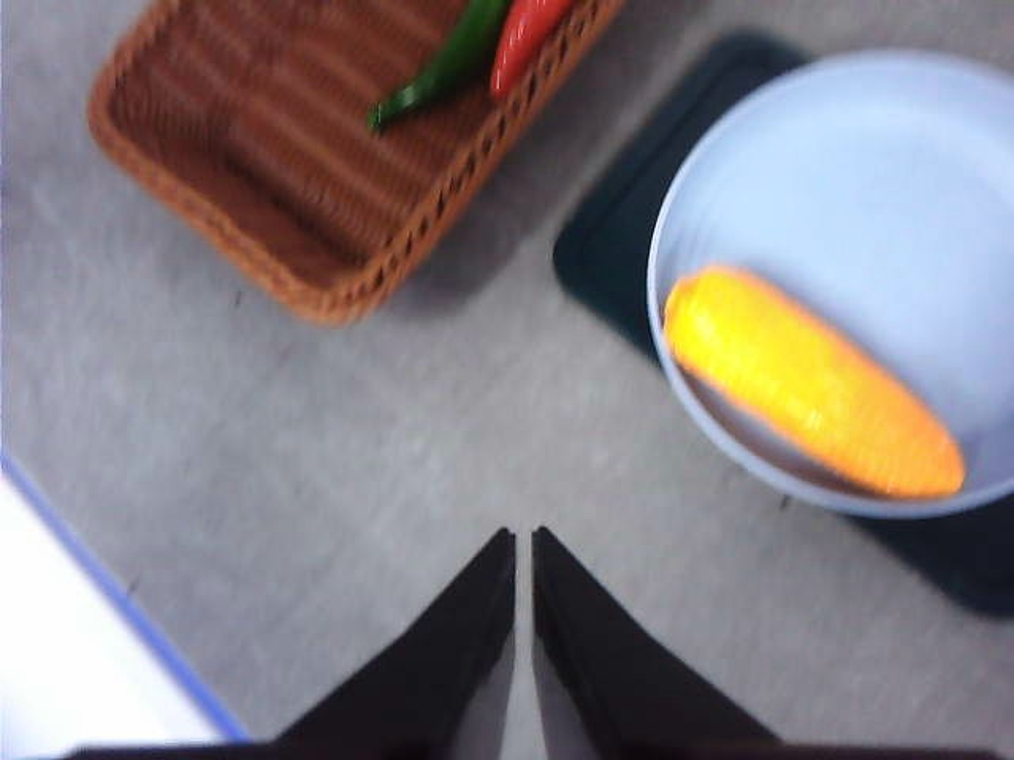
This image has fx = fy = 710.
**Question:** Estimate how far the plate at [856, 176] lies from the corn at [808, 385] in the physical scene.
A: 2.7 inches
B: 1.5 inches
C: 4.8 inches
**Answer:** C

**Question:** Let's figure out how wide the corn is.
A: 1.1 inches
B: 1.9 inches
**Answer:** B

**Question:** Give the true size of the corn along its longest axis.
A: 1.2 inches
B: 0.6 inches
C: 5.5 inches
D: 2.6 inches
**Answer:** C

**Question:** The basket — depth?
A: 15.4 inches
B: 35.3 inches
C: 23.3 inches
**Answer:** A

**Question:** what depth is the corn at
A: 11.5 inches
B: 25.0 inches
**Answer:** A

